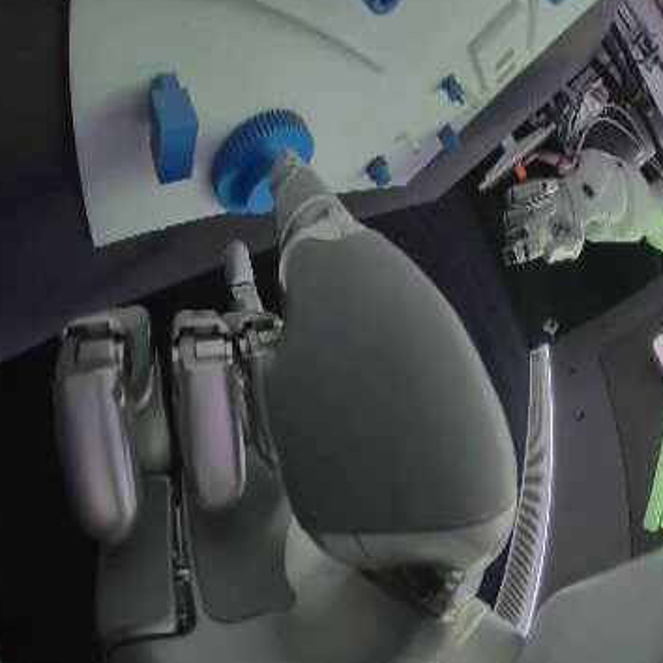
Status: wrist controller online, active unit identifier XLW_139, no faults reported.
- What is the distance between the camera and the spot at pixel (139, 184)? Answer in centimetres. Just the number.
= 8.6
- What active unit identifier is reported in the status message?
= The active unit identifier is XLW_139.
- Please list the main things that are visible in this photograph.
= A grey robotic hand, a pale board, several blue parts including a gear, and a second robotic hand are visible.
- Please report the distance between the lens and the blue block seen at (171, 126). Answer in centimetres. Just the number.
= 5.3
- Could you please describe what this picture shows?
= The picture shows a grey robotic hand reaching towards a blue gear on a pale board that bears other blue parts, with another robotic hand in the background.
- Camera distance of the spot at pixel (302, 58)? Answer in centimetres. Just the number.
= 8.3
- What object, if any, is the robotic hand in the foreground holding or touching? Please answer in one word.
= Gear
